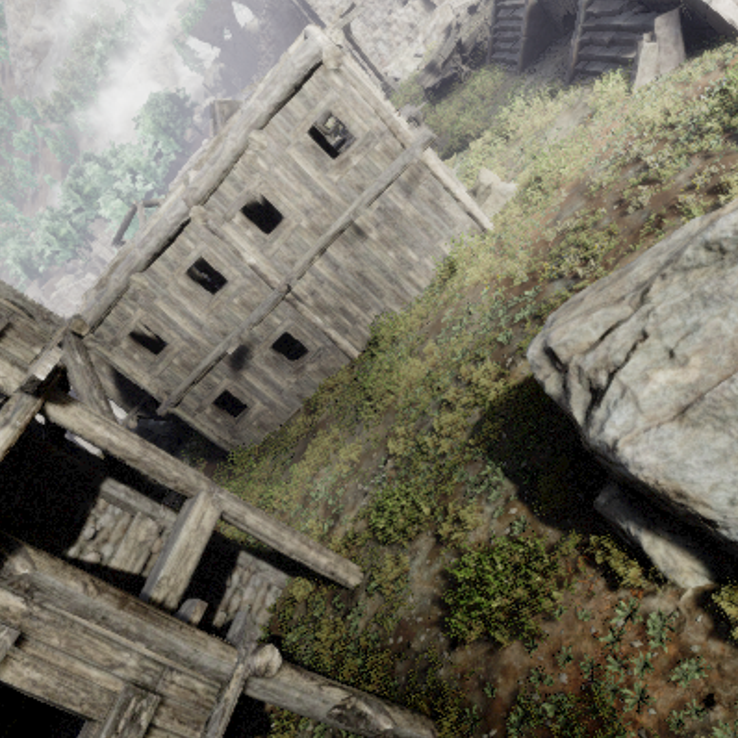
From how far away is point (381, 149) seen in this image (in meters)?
14.0

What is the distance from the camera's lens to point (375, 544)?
10.2 metres

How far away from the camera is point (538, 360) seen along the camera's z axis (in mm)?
7460

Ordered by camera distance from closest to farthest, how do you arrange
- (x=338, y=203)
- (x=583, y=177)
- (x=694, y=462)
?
(x=694, y=462)
(x=583, y=177)
(x=338, y=203)

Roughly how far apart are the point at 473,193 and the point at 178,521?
1177 centimetres

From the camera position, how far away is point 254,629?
5822mm

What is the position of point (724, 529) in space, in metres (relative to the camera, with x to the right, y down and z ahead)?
(3.31, 1.52, 5.42)

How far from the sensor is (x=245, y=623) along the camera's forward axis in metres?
5.83

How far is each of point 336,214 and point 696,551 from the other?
10.9 m

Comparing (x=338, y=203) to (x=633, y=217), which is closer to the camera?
(x=633, y=217)

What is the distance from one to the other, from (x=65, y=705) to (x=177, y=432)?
63.0ft

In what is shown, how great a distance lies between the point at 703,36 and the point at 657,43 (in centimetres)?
92

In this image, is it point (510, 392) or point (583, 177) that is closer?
point (510, 392)

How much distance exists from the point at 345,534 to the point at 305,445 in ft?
13.5

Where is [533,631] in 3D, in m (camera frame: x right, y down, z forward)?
(1.97, 3.17, 6.84)

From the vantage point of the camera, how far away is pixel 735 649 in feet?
17.6

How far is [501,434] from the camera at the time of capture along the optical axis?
9.75 meters

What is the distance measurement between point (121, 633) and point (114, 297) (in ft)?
37.5

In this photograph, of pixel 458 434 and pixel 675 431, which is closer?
pixel 675 431

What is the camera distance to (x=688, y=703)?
528cm

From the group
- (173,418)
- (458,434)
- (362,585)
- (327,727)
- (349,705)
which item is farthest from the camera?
(173,418)

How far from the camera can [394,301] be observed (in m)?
15.5

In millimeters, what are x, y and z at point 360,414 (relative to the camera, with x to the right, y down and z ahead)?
(-194, 1107, 13610)
